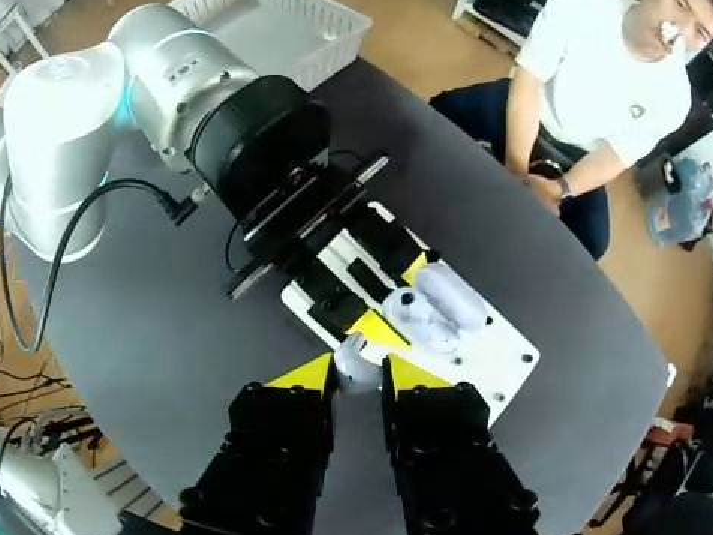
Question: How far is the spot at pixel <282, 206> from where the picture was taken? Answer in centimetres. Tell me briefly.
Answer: The camera is 17.9 centimetres from the spot at pixel <282, 206>.

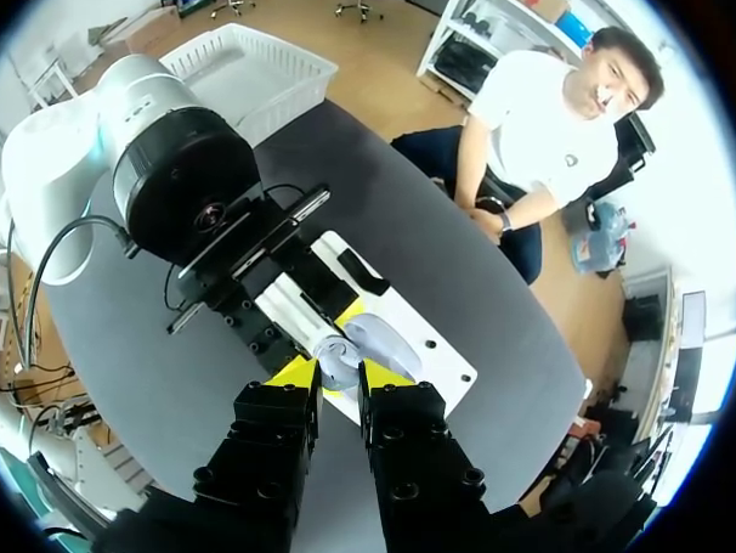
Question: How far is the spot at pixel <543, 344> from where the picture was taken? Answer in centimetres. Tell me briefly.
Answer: The camera is 38.4 centimetres from the spot at pixel <543, 344>.

